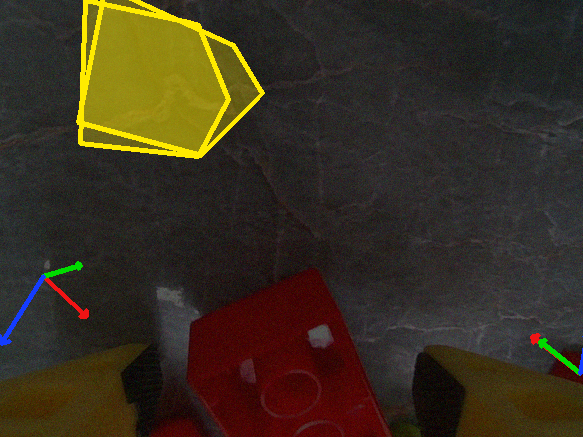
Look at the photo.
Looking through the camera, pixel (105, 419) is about 6.6cm away.
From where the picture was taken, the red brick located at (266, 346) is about 7.7cm away.
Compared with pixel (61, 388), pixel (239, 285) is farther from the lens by 2.6cm.
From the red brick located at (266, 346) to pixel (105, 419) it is 3.0cm.
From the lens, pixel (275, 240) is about 9.2cm away.
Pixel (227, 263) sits 9.2cm from the camera.
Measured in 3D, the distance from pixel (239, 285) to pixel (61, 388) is 4.1cm.
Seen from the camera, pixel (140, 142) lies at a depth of 7.9cm.
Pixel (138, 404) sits 8.1cm from the camera.
